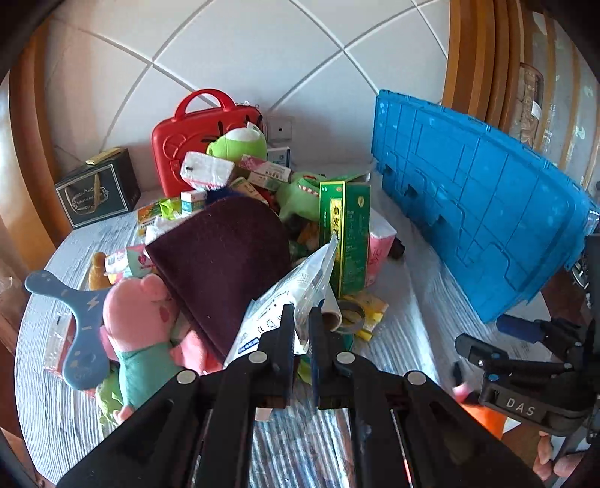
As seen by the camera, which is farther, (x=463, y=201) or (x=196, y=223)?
(x=463, y=201)

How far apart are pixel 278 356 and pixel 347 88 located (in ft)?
2.669

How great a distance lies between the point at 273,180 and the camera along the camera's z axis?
0.427 metres

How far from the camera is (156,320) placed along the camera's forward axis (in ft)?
0.652

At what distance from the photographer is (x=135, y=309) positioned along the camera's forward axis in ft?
0.602

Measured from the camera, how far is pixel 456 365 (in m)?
0.271

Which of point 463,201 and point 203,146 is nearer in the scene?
point 463,201

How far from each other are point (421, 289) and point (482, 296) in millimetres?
126

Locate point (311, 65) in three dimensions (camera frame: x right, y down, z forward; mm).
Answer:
(39, -581, 542)

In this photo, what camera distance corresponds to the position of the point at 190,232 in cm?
22.4

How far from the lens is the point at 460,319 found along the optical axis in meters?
0.334

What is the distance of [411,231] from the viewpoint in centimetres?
51.6

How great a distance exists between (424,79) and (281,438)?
1.082 m

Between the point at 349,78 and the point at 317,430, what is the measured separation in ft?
2.918

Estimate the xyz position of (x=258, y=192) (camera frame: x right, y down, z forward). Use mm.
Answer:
(-74, -108, 405)

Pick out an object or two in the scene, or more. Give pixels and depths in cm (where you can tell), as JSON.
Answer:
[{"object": "blue boomerang toy", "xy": [90, 344]}, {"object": "dark gift box", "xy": [98, 192]}, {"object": "maroon cloth", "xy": [225, 259], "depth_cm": 22.6}, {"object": "red case", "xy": [199, 139], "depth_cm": 46.7}]

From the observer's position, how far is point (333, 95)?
625mm

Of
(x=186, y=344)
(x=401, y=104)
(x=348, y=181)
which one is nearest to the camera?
(x=186, y=344)
